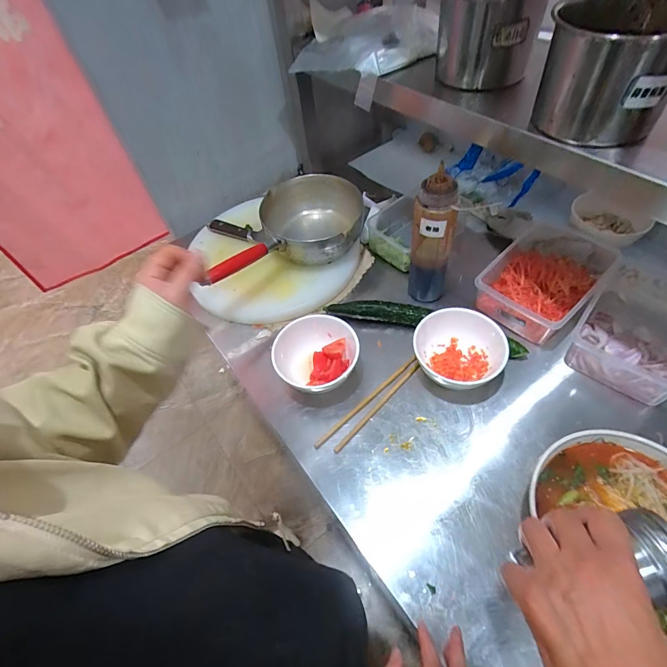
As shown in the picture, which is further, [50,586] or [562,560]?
[562,560]

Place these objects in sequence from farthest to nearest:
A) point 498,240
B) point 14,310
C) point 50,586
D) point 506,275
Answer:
1. point 14,310
2. point 498,240
3. point 506,275
4. point 50,586

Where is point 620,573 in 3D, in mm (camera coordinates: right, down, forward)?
(195, 163, 256)

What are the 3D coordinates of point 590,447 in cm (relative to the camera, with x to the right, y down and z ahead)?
(31.5, 14.0, 46.4)

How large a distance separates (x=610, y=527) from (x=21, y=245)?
1.185 meters

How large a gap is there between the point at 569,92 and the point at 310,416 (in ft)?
1.791

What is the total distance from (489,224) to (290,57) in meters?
0.538

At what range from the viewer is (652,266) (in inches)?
28.21

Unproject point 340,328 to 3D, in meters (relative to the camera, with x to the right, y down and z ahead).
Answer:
(0.012, -0.008, 0.636)

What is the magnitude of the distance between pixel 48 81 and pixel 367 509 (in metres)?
1.009

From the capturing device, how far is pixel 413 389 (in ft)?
2.032

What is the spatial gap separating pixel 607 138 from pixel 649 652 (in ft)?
1.634

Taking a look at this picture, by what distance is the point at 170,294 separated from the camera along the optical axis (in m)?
0.397

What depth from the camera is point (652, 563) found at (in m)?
0.288

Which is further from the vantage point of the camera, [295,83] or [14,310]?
[14,310]

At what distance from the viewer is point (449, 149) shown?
40.81 inches

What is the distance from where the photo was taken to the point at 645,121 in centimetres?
43.3

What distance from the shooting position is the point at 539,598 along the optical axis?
25.9 centimetres

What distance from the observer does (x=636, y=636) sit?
9.10 inches

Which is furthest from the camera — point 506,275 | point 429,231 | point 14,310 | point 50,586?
point 14,310

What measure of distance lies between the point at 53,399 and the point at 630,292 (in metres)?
0.876

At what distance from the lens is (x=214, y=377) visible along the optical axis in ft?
5.502

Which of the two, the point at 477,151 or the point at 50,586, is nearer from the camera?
the point at 50,586
